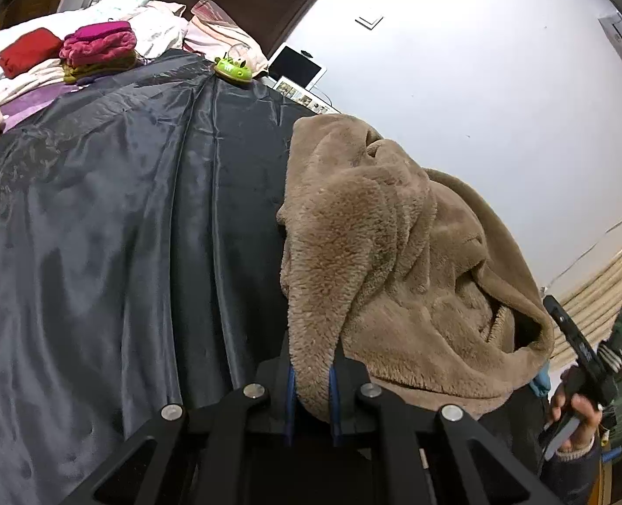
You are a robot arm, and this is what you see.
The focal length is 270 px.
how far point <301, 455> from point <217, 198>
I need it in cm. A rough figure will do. 21 centimeters
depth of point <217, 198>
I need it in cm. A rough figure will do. 22 centimeters
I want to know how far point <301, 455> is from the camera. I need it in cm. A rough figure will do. 13 centimeters
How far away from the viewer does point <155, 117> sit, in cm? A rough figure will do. 24 centimeters
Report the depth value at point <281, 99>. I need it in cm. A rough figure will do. 47 centimeters
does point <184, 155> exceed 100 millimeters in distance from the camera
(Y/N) Y
